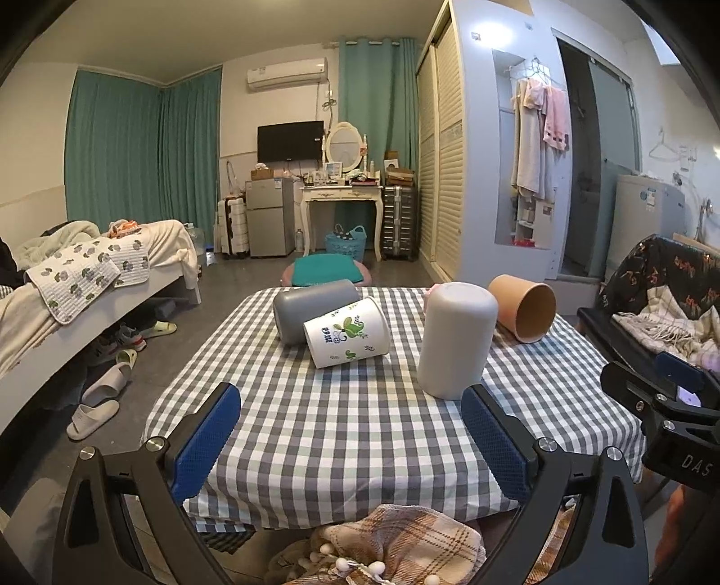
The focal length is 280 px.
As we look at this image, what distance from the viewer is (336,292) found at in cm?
33.7

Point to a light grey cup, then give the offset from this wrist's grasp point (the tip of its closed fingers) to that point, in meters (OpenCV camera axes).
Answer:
(457, 340), offset (0.094, -0.007, 0.096)

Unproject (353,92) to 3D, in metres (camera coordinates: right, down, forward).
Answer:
(0.041, -2.233, 2.217)

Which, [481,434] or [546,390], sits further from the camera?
[546,390]

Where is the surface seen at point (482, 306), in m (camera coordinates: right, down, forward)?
(0.112, -0.002, 0.216)

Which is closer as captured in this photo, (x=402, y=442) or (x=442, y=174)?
(x=402, y=442)

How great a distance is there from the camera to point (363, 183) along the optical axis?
2.301 m

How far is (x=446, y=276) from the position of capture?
175.1cm

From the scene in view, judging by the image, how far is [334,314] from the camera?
11.69 inches

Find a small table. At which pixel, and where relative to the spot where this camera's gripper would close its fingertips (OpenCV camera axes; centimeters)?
(360, 432), offset (1.0, 6.9, 8.6)

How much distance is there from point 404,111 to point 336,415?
2979 millimetres

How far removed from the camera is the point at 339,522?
0.532ft

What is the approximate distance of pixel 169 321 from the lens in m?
1.463

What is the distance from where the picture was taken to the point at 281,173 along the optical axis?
261.1cm

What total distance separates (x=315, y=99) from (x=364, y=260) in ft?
6.060

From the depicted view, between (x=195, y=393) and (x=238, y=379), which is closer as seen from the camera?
(x=195, y=393)

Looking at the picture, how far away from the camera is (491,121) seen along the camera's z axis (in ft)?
3.436

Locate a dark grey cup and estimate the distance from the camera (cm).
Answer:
[311, 313], 31.9 cm

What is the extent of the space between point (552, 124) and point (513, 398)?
5.144ft

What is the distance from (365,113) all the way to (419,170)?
0.829m
